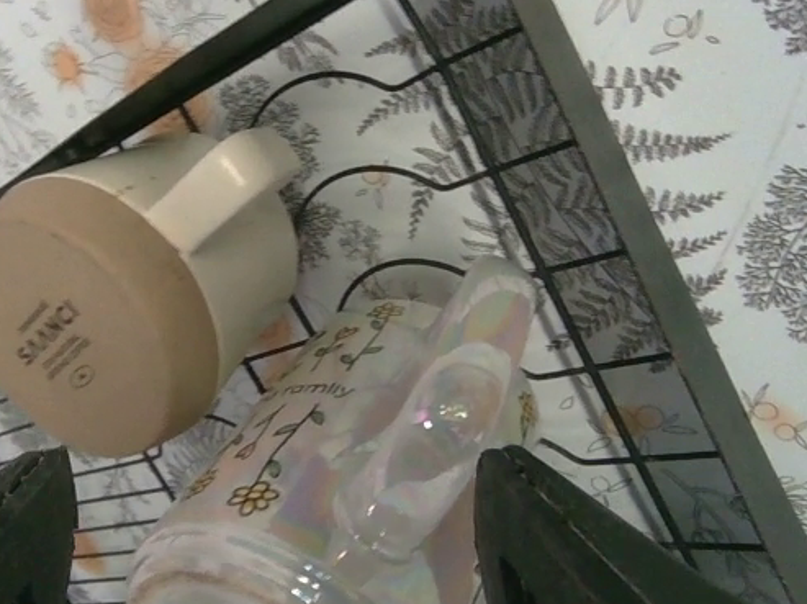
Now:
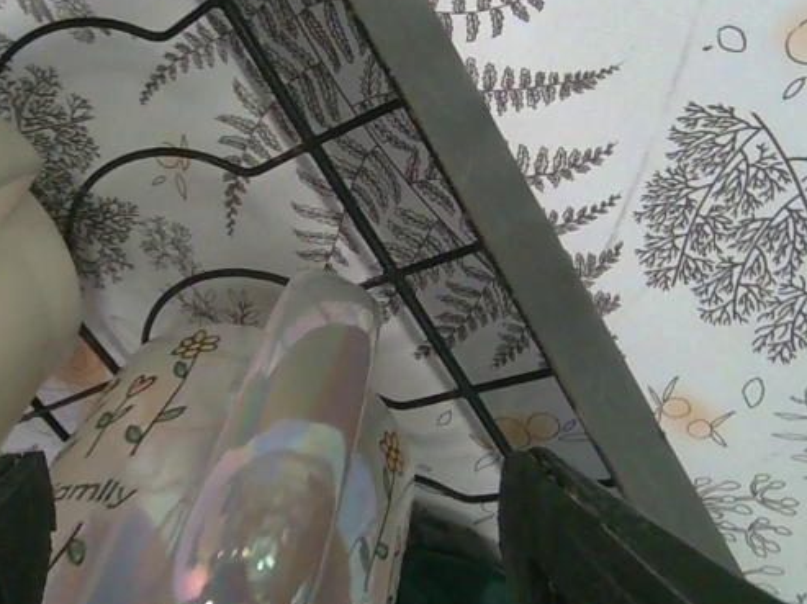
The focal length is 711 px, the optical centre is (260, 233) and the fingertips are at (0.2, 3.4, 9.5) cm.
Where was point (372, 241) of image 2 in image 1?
[530, 247]
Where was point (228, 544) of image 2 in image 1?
[438, 402]
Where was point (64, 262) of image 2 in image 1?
[293, 243]
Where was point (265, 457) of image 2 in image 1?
[461, 364]
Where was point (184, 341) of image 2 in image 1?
[376, 308]
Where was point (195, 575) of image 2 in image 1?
[420, 413]
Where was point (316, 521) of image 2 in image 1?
[490, 405]
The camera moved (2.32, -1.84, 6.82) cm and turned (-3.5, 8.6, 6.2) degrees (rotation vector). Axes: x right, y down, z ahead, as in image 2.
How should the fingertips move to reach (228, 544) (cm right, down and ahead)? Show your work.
Match in image 1: (438, 402)
Lens distortion: small
With the camera's turn undone = (438, 402) rotated by (3.5, -8.6, -6.2) degrees = (341, 339)
Shift in y = 339 − 544 = -205 px
Pixels from centre = 339 − 233 = 106 px
Depth = (focal length × move down − pixels from centre × move ahead) ÷ shift = (711 × (-1.84) − 106 × 6.82) ÷ (-205) = (-1308.24 − 722.92) ÷ (-205) = -2031.16 ÷ (-205) = 9.9 cm
Right of the camera = (x − centre x) × depth ÷ focal length = (228 − 260) × 9.9 ÷ 711 = -0.4 cm
Down from the camera = (y − centre y) × depth ÷ focal length = (544 − 233) × 9.9 ÷ 711 = 4.3 cm
Offset = (right, down, depth) − fingertips = (-0.4, 4.3, 9.9) − (0.2, 3.4, 9.5) = (-0.6, 0.9, 0.4) cm
Would closing now pinch that exact spot? yes
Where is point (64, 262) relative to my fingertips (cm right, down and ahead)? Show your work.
Match in image 1: (293, 243)
Lens distortion: small
With the camera's turn undone = (293, 243) rotated by (3.5, -8.6, -6.2) degrees = (185, 202)
Shift in x = 185 − 64 = 121 px
Pixels from centre = 185 − 260 = -75 px
Depth = (focal length × move right − pixels from centre × move ahead) ÷ shift = (711 × 2.32 − (-75) × 6.82) ÷ 121 = (1649.52 − (-511.5)) ÷ 121 = 2161.02 ÷ 121 = 17.9 cm
Right of the camera = (x − centre x) × depth ÷ focal length = (64 − 260) × 17.9 ÷ 711 = -4.9 cm
Down from the camera = (y − centre y) × depth ÷ focal length = (262 − 233) × 17.9 ÷ 711 = 0.7 cm
Offset = (right, down, depth) − fingertips = (-4.9, 0.7, 17.9) − (0.2, 3.4, 9.5) = (-5.1, -2.7, 8.4) cm
Would closing now pinch that exact spot? no
